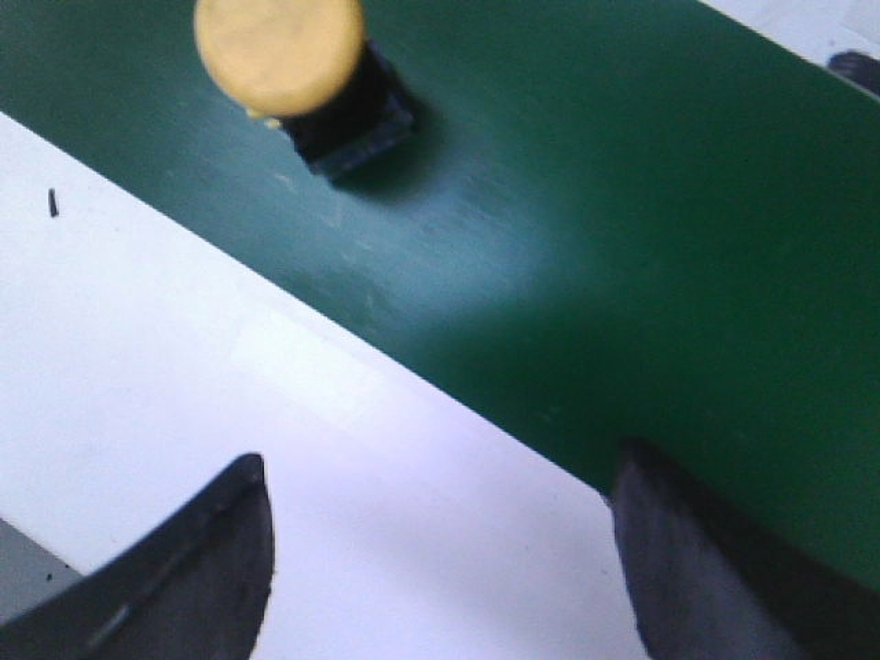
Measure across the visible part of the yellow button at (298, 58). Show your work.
True size ≈ 3.3 cm
Opposite edges: (202, 58), (358, 58)
Size in the image = 358 - 202 = 156 px
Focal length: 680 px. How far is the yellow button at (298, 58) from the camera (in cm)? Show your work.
Depth = focal length · true size / size in the image = 680 · 3.3 / 156 = 14.4 cm
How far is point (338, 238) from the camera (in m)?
0.225
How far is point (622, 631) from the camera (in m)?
0.284
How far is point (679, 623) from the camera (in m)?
0.090
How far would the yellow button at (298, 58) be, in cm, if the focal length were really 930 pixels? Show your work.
Depth = focal length · true size / size in the image = 930 · 3.3 / 156 = 19.7 cm
